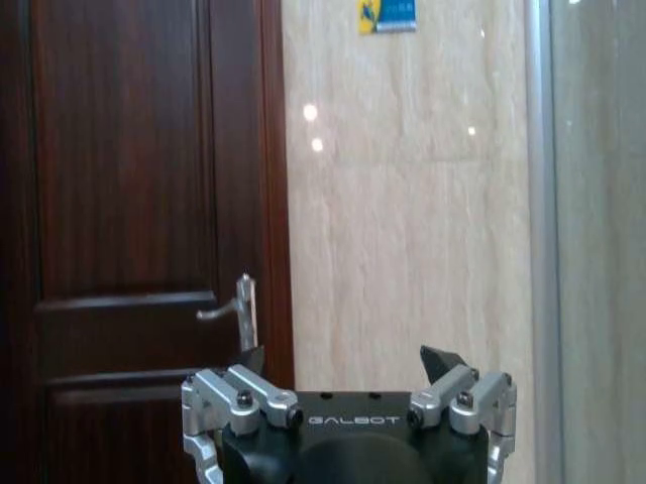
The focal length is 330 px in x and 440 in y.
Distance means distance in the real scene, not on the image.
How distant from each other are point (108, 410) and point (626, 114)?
125.3 centimetres

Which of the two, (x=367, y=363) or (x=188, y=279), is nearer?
(x=367, y=363)

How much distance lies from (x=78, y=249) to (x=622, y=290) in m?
1.215

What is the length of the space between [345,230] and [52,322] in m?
0.728

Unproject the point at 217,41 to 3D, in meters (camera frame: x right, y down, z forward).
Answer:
(-0.255, -0.365, 0.783)

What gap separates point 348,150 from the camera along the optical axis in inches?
27.18

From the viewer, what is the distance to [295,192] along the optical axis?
2.264ft

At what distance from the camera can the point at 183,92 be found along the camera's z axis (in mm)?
786

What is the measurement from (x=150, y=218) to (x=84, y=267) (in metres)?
0.186

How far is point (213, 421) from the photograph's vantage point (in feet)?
0.475

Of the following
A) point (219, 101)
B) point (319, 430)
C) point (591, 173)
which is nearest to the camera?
point (319, 430)

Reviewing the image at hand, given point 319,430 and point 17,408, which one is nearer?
point 319,430

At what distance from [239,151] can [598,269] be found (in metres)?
0.800

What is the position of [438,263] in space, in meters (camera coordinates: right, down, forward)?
(0.243, 0.030, 0.691)

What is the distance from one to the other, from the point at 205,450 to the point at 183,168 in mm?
738

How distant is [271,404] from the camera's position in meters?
0.125

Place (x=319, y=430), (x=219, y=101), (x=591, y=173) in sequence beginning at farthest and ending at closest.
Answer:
(x=219, y=101) → (x=591, y=173) → (x=319, y=430)

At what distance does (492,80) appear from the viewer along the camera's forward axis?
2.270 ft

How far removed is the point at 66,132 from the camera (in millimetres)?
787

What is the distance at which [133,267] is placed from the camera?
0.791 m

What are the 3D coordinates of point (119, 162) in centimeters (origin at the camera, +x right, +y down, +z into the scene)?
(-49.3, -14.8, 78.8)

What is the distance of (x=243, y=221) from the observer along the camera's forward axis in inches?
30.92

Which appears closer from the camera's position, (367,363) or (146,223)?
(367,363)
